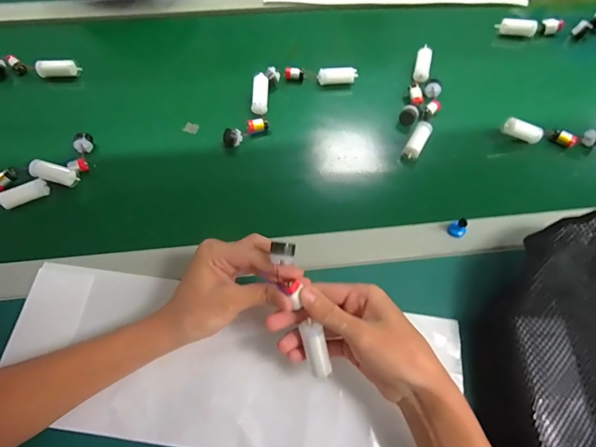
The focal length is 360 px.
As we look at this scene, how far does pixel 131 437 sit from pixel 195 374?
7.5cm

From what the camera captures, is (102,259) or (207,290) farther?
(102,259)

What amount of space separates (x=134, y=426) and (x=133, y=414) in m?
0.011

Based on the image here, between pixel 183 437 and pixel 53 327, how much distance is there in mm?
174

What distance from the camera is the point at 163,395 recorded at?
342 millimetres

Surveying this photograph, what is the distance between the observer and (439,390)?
0.941 ft

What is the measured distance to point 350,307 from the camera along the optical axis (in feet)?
1.074

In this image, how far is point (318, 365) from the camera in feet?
1.030

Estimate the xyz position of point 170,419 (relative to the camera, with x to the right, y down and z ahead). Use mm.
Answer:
(-120, 183, 334)

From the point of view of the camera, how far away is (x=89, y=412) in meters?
0.328

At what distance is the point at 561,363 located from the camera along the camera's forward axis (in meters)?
0.331

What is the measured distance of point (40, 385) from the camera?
28.8 cm

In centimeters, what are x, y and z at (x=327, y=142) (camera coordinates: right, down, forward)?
(4.1, -11.6, 51.6)

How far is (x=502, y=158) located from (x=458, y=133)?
72 mm

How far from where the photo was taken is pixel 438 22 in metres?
0.598

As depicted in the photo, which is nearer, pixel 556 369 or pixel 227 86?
pixel 556 369

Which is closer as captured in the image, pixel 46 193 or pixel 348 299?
pixel 348 299

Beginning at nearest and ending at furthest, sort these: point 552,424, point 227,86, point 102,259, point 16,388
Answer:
point 16,388 < point 552,424 < point 102,259 < point 227,86

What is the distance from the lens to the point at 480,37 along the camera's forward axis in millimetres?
610

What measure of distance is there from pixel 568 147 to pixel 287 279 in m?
0.452

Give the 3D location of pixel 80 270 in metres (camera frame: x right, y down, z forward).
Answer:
(-0.238, 0.051, 0.384)

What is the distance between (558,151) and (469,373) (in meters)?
0.344

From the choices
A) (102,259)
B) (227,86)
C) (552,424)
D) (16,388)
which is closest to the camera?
(16,388)
